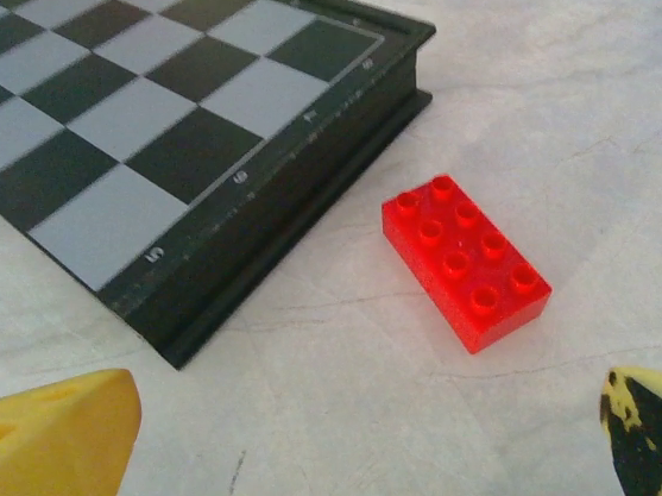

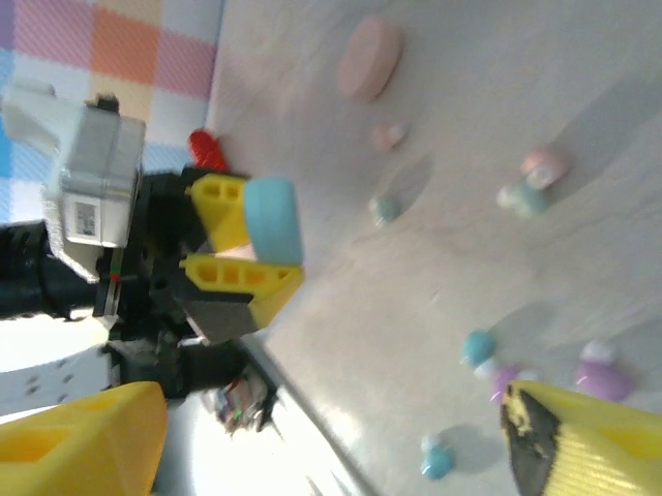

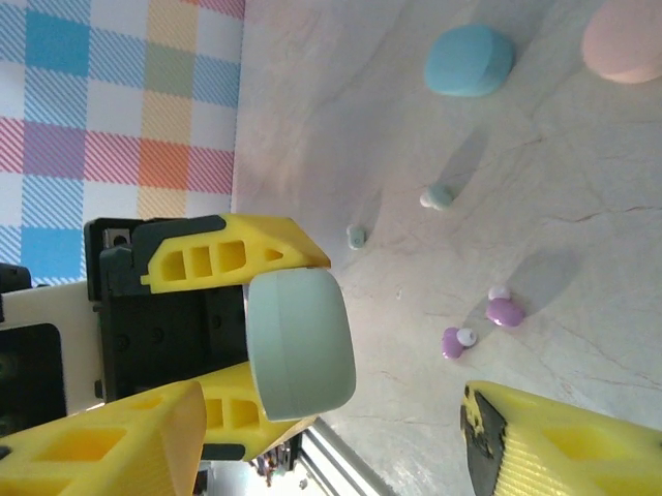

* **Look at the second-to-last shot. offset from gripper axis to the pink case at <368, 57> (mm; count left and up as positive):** [-29, +68]
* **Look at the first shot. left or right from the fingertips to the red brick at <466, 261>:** right
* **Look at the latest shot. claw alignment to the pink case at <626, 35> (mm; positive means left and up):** [-127, +78]
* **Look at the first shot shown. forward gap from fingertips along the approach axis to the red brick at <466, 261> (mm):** 71
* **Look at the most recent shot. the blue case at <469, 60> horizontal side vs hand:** right
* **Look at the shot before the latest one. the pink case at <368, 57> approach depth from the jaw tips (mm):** 262
